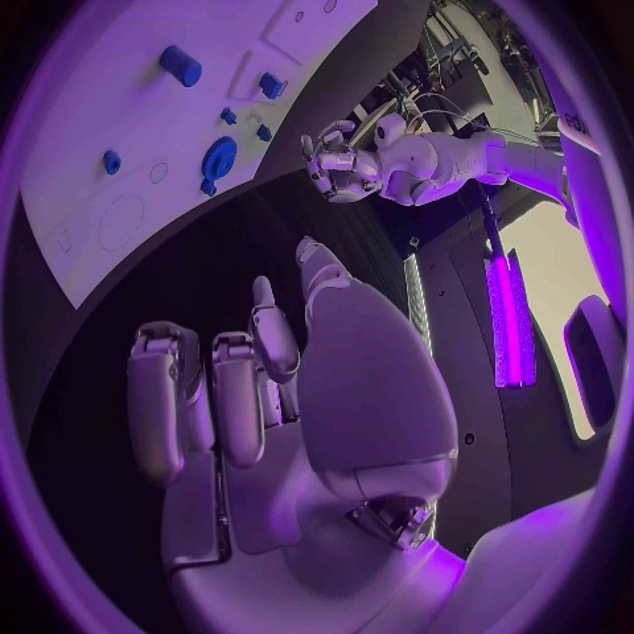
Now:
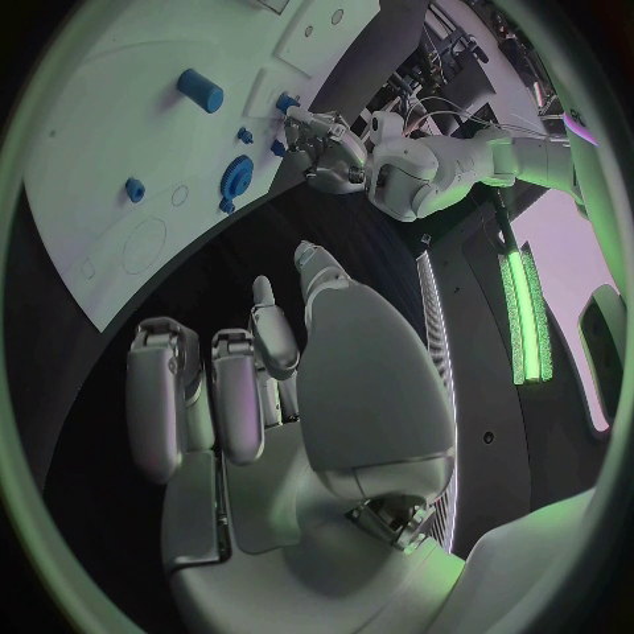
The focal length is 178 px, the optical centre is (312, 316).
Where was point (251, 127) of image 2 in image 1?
[235, 108]
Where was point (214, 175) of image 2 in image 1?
[195, 154]
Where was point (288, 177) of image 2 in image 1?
[276, 165]
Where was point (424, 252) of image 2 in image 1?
[412, 255]
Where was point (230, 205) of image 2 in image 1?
[211, 187]
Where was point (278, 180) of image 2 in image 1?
[264, 166]
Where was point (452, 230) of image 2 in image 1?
[440, 235]
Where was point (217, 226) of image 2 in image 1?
[198, 208]
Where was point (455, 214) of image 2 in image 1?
[444, 220]
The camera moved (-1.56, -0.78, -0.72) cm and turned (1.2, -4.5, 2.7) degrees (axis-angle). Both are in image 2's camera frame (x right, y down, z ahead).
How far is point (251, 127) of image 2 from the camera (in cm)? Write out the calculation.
Match in image 1: (235, 108)
Lens distortion: too large to triangulate
Depth ≈ 17.7 cm
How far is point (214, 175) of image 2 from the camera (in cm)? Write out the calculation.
Match in image 1: (195, 154)
Lens distortion: too large to triangulate
Depth ≈ 18.5 cm
